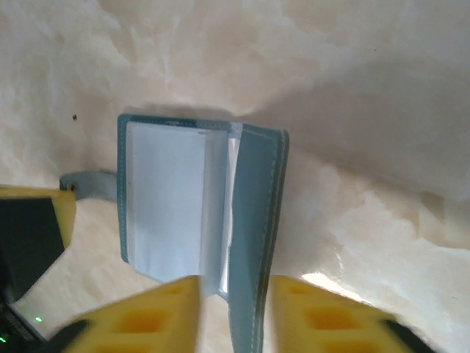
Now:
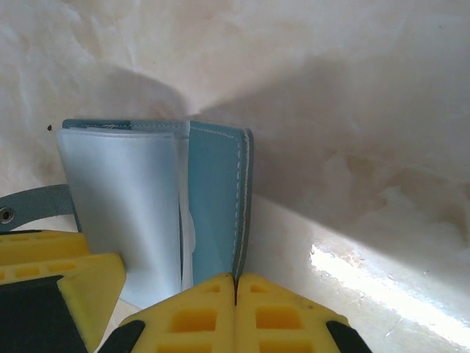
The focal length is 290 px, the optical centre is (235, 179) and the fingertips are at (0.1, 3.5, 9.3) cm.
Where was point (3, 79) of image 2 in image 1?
[30, 67]
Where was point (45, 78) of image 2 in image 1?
[76, 73]
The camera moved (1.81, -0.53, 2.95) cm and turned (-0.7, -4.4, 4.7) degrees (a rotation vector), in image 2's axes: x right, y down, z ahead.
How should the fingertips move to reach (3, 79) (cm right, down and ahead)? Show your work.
Same point in image 1: (30, 67)
Lens distortion: small
With the camera's turn undone = (30, 67) rotated by (0.7, 4.4, -4.7) degrees = (53, 84)
Disparity in x = 53 - 3 = 50 px
Pixels from centre = 53 - 235 = -182 px
Depth = (focal length · move right - pixels from centre · move ahead) / disparity = (290 · 1.81 - (-182) · 2.95) / 50 = (524.9 - (-536.9)) / 50 = 1061.8 / 50 = 21.2 cm
Right of the camera ≈ -17.2 cm
Down from the camera ≈ -7.5 cm
From the fingertips = (right, down, depth) - fingertips = (-17.2, -7.5, 21.2) - (0.1, 3.5, 9.3) = (-17.3, -11.0, 11.9) cm
If I closed now, would that point be between the fingertips? no
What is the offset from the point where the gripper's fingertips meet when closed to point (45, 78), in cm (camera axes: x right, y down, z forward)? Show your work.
Same point in image 1: (76, 73)
Lens distortion: small
With the camera's turn undone = (76, 73) rotated by (0.7, 4.4, -4.7) degrees = (95, 85)
Disparity in x = 95 - 45 = 50 px
Pixels from centre = 95 - 235 = -140 px
Depth = (focal length · move right - pixels from centre · move ahead) / disparity = (290 · 1.81 - (-140) · 2.95) / 50 = (524.9 - (-413)) / 50 = 937.9 / 50 = 18.8 cm
Right of the camera ≈ -12.5 cm
Down from the camera ≈ -6.7 cm
From the fingertips = (right, down, depth) - fingertips = (-12.5, -6.7, 18.8) - (0.1, 3.5, 9.3) = (-12.6, -10.2, 9.5) cm
If I closed now, would that point be between the fingertips? no
